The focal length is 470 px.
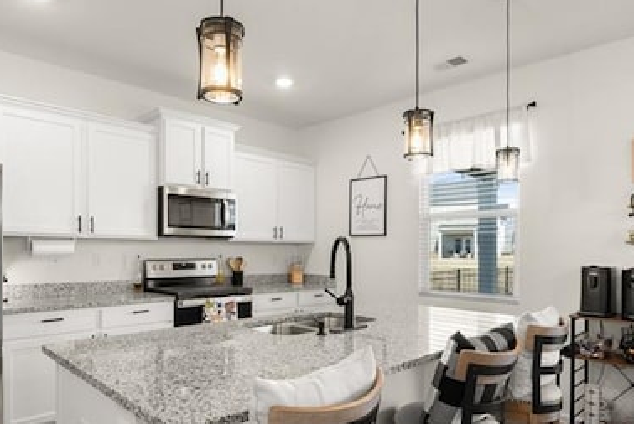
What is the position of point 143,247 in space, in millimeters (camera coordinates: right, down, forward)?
(-1612, 332, 4200)

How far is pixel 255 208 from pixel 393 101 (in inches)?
69.2

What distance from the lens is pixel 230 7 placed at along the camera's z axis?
2.87m

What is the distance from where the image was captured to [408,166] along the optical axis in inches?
182

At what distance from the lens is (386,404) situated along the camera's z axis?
2.10m

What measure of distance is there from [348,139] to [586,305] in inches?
111

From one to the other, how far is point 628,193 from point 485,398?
2.43m

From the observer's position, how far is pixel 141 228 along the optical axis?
3.90 meters

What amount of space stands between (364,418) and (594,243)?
3.07 meters

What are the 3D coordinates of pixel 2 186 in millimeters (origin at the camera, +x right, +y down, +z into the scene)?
(-2074, -161, 2950)

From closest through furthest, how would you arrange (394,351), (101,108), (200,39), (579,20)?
(200,39) < (394,351) < (579,20) < (101,108)

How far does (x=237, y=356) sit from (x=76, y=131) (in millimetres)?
2622

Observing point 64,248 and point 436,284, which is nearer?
point 64,248

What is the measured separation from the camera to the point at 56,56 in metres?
3.53

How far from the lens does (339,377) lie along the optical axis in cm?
118

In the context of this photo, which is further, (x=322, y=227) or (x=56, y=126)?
(x=322, y=227)

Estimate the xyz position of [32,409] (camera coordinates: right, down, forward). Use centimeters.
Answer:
(-189, 132, 292)

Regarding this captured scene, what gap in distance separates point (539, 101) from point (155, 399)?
368cm

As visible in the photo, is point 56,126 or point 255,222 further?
point 255,222

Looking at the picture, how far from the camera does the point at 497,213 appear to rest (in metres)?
4.09

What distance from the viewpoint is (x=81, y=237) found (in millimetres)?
3509

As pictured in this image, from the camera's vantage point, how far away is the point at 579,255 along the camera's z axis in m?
3.60

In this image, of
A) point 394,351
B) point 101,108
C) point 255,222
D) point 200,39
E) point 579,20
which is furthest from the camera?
point 255,222
